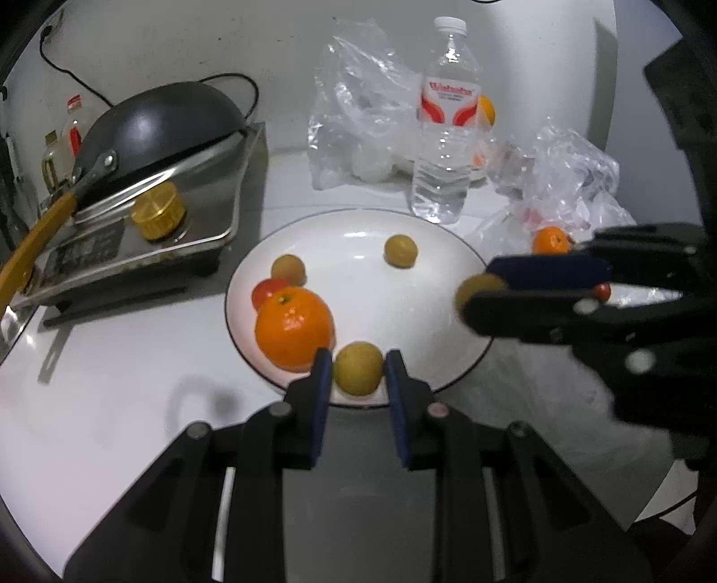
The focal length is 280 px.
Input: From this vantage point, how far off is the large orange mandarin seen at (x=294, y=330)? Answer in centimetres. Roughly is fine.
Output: Approximately 13 centimeters.
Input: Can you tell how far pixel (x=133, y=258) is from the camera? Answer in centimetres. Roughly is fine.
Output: Approximately 15 centimeters.
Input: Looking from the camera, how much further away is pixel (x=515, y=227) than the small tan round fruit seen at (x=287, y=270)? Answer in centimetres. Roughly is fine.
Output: Approximately 6 centimeters.
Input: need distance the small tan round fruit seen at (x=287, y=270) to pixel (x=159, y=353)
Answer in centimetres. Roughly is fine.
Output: Approximately 12 centimeters.
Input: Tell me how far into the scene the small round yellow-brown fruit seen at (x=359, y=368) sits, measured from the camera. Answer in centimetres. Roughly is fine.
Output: Approximately 11 centimeters.
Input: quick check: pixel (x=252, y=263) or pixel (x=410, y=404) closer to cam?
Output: Pixel (x=410, y=404).
